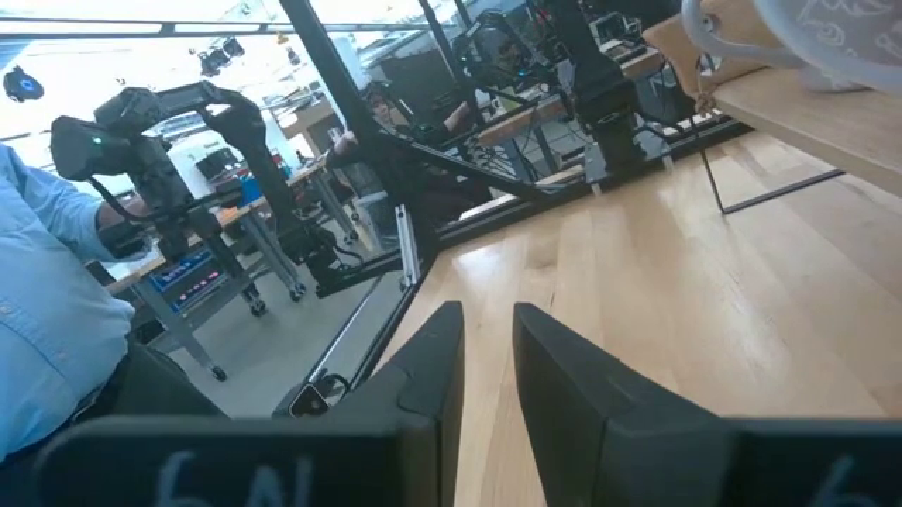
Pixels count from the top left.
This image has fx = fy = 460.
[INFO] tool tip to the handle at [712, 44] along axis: 180 millimetres.
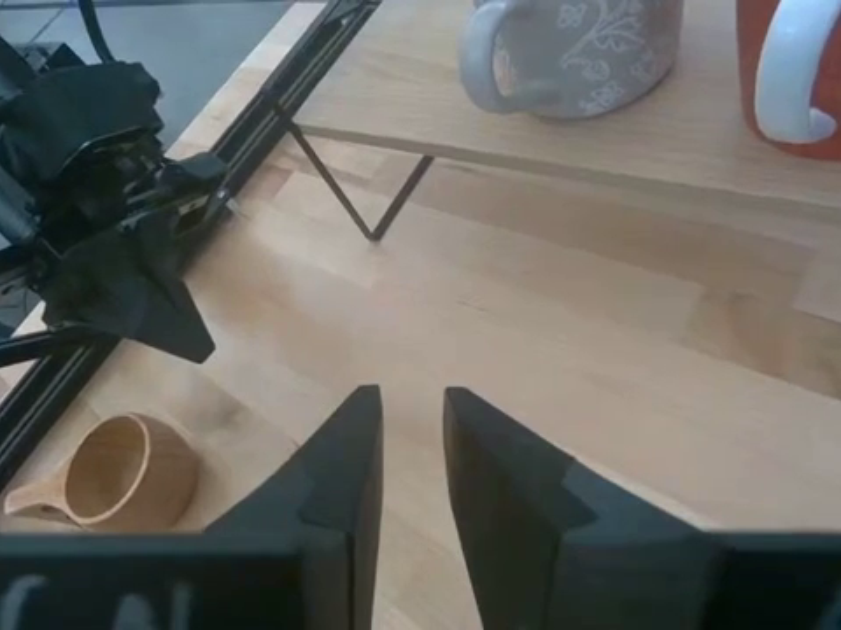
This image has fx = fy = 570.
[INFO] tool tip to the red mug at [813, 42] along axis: 89 millimetres.
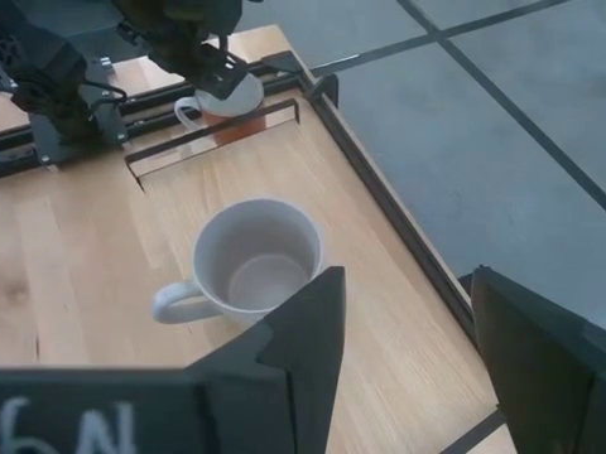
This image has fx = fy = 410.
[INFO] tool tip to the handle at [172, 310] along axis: 175 millimetres.
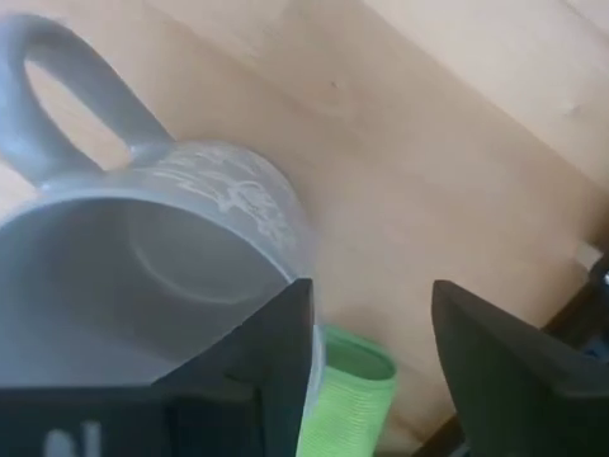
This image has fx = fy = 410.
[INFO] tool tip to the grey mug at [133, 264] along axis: 63 millimetres.
